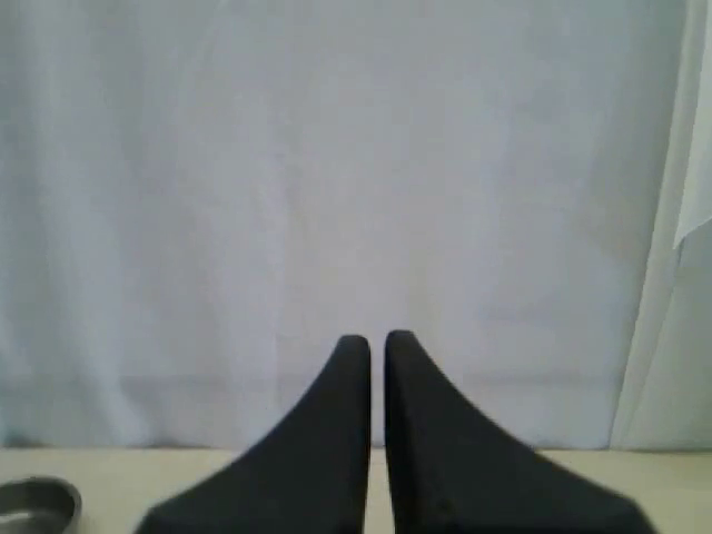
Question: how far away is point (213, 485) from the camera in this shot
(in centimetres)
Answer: 6.1 centimetres

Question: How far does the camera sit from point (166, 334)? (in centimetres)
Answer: 75.8 centimetres

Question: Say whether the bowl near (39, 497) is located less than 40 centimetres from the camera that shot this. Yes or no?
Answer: no

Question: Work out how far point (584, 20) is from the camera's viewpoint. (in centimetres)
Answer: 63.3 centimetres

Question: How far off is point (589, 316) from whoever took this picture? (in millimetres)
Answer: 719 millimetres

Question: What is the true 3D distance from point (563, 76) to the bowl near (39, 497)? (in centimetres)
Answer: 80.2 centimetres

